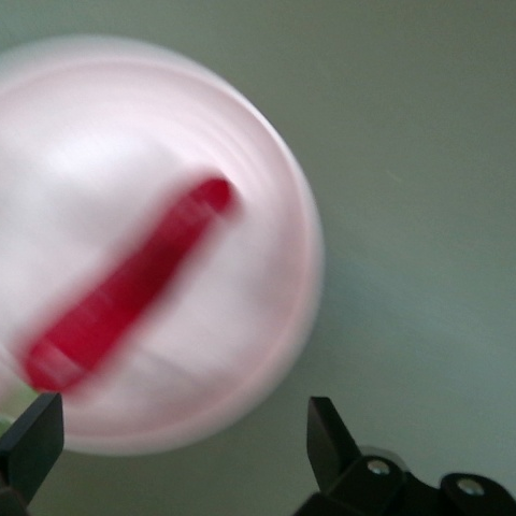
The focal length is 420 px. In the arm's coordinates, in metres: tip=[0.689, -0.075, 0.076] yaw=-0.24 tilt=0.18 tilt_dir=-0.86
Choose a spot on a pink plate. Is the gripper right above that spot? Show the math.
Pink plate: at (32, 172)
Going straight down, the gripper lands at: (174, 347)
Gap right in the image: about -0.066 m
Gap up in the image: about 0.099 m
Image right, in the arm's axes = (cos(yaw), sin(yaw)) = (cos(-0.24), sin(-0.24)) = (0.971, -0.238)
Image up, in the arm's axes = (-sin(yaw), cos(yaw)) = (0.238, 0.971)
Move = gap right * image right + gap up * image up = -0.066 * (0.971, -0.238) + 0.099 * (0.238, 0.971) = (-0.041, 0.112) m
Target = tip + move = (0.689, -0.075) + (-0.041, 0.112) = (0.648, 0.037) m
Length of the move = sqrt((-0.041)^2 + 0.112^2) = 0.119 m
Lined up (within 0.02 m)? 0.119 >= 0.02, so no
